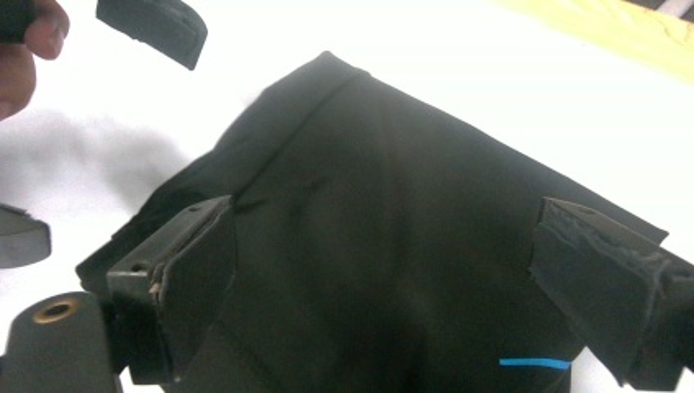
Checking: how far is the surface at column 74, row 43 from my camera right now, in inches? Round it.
About 12 inches
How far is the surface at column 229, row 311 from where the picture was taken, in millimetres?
About 162 millimetres
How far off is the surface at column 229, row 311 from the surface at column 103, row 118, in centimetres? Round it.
About 17 centimetres
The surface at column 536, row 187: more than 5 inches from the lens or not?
Yes
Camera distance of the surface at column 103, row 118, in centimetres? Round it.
About 24 centimetres
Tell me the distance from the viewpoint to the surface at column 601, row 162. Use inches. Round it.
About 7 inches
